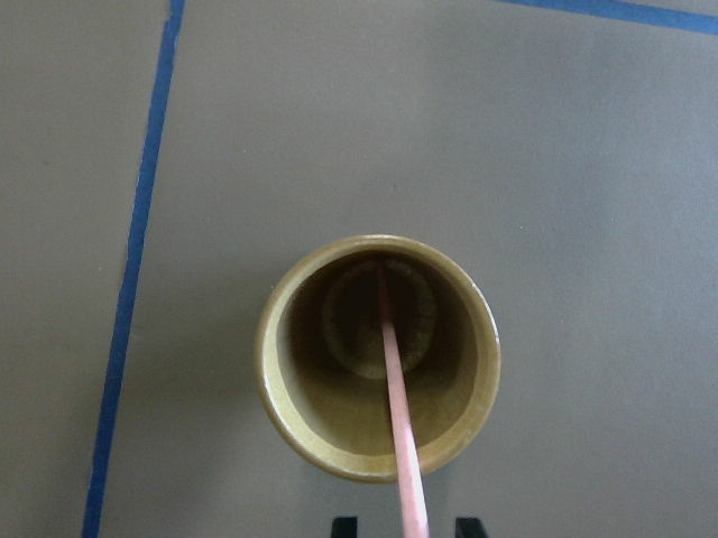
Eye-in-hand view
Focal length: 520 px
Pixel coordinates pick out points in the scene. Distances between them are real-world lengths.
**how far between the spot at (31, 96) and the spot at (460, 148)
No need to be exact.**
0.26 m.

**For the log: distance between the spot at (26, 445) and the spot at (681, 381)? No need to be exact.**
0.39 m.

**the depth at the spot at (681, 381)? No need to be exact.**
0.30 m.

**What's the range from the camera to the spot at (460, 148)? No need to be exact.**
0.30 m.

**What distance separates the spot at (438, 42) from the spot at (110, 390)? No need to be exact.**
0.28 m.

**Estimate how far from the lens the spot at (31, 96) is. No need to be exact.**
0.31 m.

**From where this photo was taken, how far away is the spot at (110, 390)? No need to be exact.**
0.31 m.

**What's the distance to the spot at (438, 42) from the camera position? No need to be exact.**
0.30 m.

